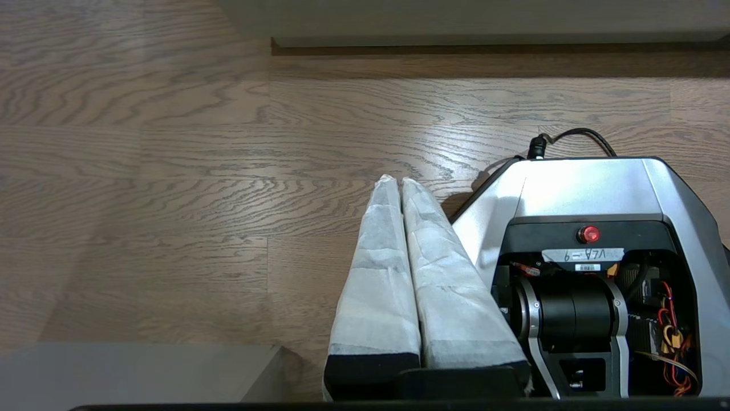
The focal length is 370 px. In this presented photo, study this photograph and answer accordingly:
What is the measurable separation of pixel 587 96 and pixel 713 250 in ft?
1.376

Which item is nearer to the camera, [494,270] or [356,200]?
[494,270]

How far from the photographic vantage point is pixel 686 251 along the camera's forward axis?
575mm

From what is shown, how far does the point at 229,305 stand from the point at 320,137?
1.437 ft

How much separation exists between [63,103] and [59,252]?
1.161 feet

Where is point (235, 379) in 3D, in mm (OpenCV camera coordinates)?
(-232, 297, 661)

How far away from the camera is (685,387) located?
0.591m

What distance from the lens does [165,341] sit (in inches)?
33.35

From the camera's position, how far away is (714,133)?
32.56 inches

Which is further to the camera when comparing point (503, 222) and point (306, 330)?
point (306, 330)

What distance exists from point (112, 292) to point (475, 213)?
831 mm

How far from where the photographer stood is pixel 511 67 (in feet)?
2.770

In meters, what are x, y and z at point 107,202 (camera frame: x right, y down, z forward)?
(-0.603, -0.027, 0.859)

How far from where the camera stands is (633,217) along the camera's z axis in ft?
1.915

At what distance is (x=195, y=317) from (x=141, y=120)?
479 millimetres

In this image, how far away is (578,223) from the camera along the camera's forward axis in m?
0.588

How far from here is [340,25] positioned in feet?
2.420

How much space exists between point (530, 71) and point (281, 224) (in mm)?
672

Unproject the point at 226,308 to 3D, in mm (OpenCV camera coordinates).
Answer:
(-318, 217, 846)

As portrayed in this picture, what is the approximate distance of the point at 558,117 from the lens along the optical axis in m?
0.839

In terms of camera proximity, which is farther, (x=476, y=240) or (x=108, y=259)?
(x=108, y=259)
